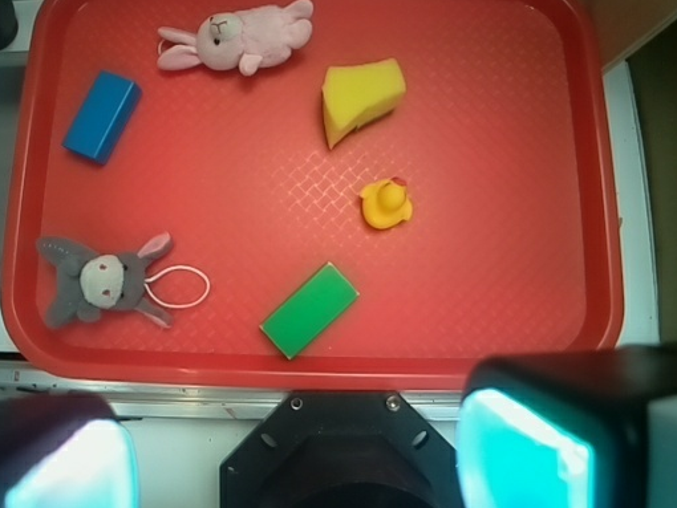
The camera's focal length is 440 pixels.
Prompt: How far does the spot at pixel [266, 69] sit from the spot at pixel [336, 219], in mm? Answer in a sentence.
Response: The real-world distance between the spot at pixel [336, 219] and the spot at pixel [266, 69] is approximately 117 millimetres.

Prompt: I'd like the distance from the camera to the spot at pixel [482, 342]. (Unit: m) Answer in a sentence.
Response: From the viewpoint of this photo, the spot at pixel [482, 342] is 0.295 metres away.

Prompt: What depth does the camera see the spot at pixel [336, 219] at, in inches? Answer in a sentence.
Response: The camera sees the spot at pixel [336, 219] at a depth of 11.5 inches.

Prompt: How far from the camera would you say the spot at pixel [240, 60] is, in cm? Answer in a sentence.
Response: Seen from the camera, the spot at pixel [240, 60] lies at a depth of 28.9 centimetres.

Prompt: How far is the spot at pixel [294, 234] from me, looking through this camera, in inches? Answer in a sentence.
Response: The camera is separated from the spot at pixel [294, 234] by 11.4 inches.

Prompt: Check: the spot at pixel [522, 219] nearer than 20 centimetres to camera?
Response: no

